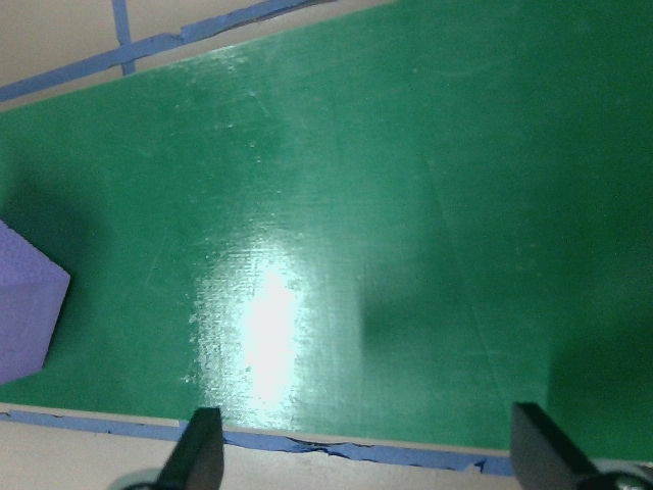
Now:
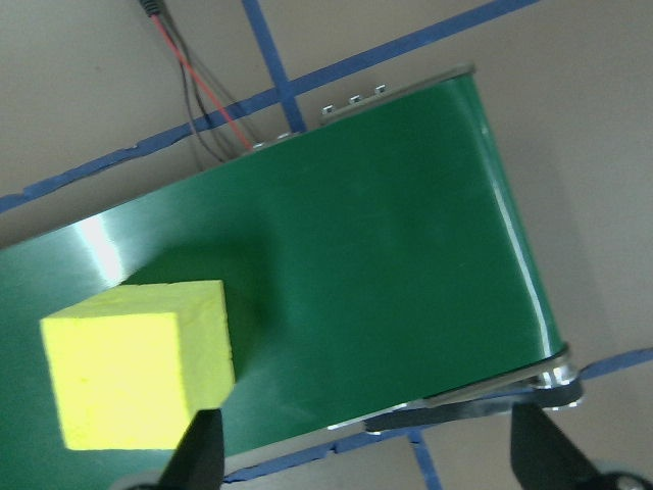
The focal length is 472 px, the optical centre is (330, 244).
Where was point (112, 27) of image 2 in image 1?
out of view
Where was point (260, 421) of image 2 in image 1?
[412, 403]
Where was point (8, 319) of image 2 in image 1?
[123, 167]
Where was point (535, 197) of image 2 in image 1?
out of view
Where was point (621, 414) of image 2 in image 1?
out of view
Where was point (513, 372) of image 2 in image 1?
out of view
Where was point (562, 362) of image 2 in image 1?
out of view
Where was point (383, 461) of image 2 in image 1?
out of view
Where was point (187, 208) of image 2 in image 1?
[388, 48]
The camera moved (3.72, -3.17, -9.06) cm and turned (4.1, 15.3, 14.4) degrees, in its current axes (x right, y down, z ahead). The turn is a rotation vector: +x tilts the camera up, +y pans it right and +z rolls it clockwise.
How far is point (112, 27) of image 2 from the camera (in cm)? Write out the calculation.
In image 1: out of view, so can't triangulate
Estimated depth ≈ 30.9 cm
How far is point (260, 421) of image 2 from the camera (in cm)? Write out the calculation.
In image 1: (412, 403)
Lens distortion: small
Corrected for the turn = (412, 403) rotated by (-4.1, -15.3, -14.4) degrees = (328, 428)
Disparity in x = 328 - 260 = 68 px
Pixels from centre = 328 - 330 = -2 px
Depth = (focal length × move right - pixels from centre × move ahead) / disparity = (472 × 3.72 - (-2) × (-9.06)) / 68 = (1755.84 - 18.12) / 68 = 1737.72 / 68 = 25.6 cm
